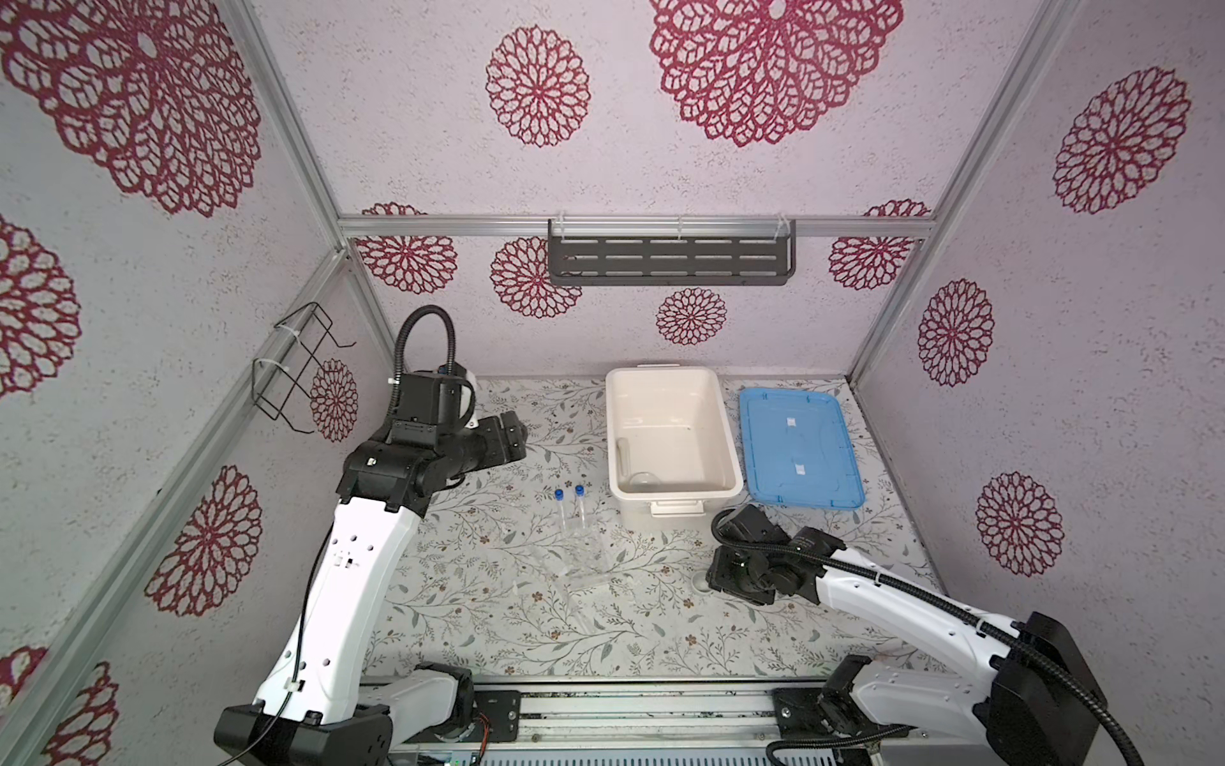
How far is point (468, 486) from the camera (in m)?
1.036
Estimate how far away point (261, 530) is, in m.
0.771
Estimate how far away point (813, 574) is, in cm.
55.7
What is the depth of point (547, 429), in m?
1.136
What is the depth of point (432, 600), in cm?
87.9
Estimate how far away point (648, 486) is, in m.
1.017
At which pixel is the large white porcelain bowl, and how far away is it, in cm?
(644, 480), 101.9 cm
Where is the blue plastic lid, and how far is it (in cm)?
(799, 450), 109.9 cm
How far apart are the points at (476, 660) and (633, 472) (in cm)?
47.8
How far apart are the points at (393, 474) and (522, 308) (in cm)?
74.0
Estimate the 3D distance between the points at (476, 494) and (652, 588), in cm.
42.1
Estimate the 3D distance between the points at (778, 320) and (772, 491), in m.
0.424
